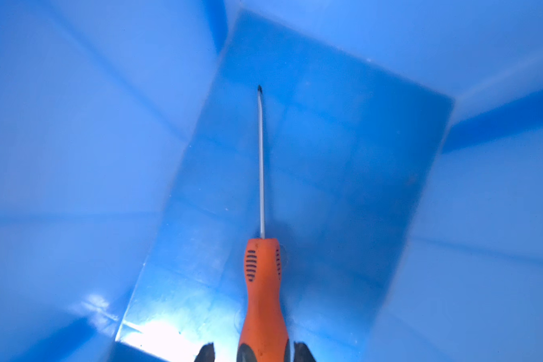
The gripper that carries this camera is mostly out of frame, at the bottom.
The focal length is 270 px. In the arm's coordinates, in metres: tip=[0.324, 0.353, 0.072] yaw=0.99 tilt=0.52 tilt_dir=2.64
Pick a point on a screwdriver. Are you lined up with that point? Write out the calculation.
Screwdriver: at (263, 300)
Going straight down, the gripper lands at: (254, 329)
Offset right in the picture ≈ 0.004 m
Offset up in the picture ≈ 0.011 m
Picture right, in the arm's axes = (cos(yaw), sin(yaw)) = (cos(0.99), sin(0.99)) = (0.549, 0.836)
Picture up, in the arm's axes = (-sin(yaw), cos(yaw)) = (-0.836, 0.549)
Move = offset right * picture right + offset up * picture up = 0.004 * (0.549, 0.836) + 0.011 * (-0.836, 0.549) = (-0.007, 0.009) m
Target = tip + move = (0.324, 0.353) + (-0.007, 0.009) = (0.317, 0.362) m
Distance to move = sqrt((-0.007)^2 + 0.009^2) = 0.011 m
Lined up (within 0.02 m)? 0.011 < 0.02, so yes
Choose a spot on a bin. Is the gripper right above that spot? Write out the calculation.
Bin: at (0, 176)
Going straight down, the gripper lands at: (254, 329)
Offset right in the picture ≈ -0.047 m
Offset up in the picture ≈ 0.053 m
Picture right, in the arm's axes = (cos(yaw), sin(yaw)) = (cos(0.99), sin(0.99)) = (0.549, 0.836)
Picture up, in the arm's axes = (-sin(yaw), cos(yaw)) = (-0.836, 0.549)
Move = offset right * picture right + offset up * picture up = -0.047 * (0.549, 0.836) + 0.053 * (-0.836, 0.549) = (-0.070, -0.010) m
Target = tip + move = (0.324, 0.353) + (-0.070, -0.010) = (0.254, 0.343) m
Distance to move = sqrt((-0.070)^2 + (-0.010)^2) = 0.071 m
Lined up (within 0.02 m)? 0.071 >= 0.02, so no
